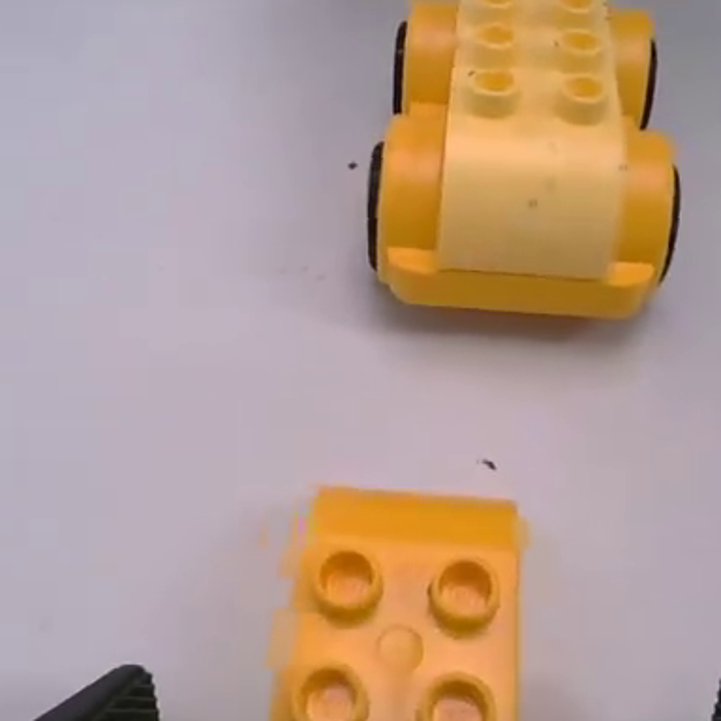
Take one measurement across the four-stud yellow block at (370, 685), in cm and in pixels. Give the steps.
Actual size ≈ 3.0 cm
Endpoints: (277, 681), (518, 693)
Size in pixels = sqrt((518 - 277)^2 + (693 - 681)^2) = 241 px
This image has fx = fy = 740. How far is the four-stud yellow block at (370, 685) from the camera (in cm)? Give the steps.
Depth = focal length * actual size / size in pixels = 740 * 3.0 / 241 = 9.2 cm
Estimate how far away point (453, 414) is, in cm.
14.4
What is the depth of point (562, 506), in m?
0.134
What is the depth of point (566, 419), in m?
0.144
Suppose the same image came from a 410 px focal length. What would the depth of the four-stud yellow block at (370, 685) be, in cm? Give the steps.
Depth = focal length * actual size / size in pixels = 410 * 3.0 / 241 = 5.1 cm
